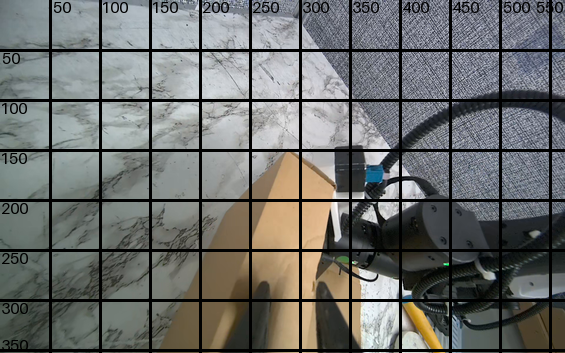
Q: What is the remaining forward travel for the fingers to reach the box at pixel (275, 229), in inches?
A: 1.0in
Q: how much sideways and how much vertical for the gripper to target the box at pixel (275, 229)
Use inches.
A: left: 0.3in, up: 0.6in
